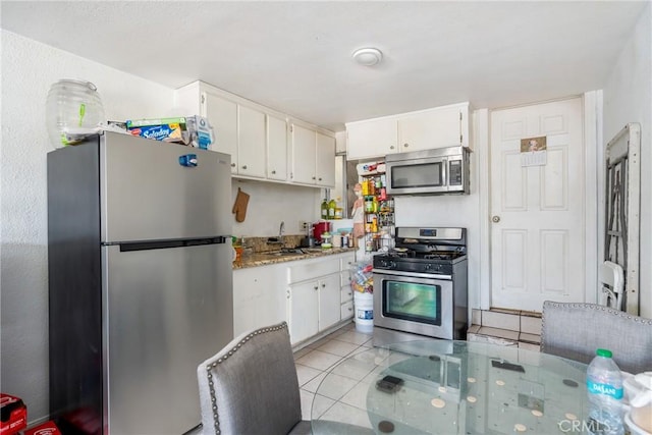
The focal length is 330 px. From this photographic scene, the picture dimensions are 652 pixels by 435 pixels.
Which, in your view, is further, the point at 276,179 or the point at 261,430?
the point at 276,179

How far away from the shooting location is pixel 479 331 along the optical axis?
304cm

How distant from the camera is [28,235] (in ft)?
6.15

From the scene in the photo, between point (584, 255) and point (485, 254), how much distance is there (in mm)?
769

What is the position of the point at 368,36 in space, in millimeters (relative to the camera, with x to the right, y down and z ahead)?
(239, -1027, 1877)

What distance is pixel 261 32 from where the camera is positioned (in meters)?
1.83

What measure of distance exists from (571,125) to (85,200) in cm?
364

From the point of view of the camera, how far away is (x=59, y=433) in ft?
5.36

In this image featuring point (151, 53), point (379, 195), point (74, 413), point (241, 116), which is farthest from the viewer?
point (379, 195)

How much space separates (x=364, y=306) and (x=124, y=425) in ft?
7.78

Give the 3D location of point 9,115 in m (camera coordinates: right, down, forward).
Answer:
(-1.74, -0.56, 1.83)

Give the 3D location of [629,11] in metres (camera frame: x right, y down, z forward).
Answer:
(1.52, -1.03, 1.66)

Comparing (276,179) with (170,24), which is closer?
(170,24)

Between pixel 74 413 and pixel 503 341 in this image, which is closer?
pixel 74 413

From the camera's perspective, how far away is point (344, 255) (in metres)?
3.67

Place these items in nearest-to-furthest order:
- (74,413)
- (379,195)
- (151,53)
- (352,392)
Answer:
(352,392) → (74,413) → (151,53) → (379,195)

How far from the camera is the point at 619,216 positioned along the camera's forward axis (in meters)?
2.11

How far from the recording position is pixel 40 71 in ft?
6.33

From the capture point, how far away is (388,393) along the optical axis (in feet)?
4.38

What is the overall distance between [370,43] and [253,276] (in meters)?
1.82

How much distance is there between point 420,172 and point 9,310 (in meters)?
3.07

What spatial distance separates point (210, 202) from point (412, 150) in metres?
2.03

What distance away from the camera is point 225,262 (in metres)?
2.10
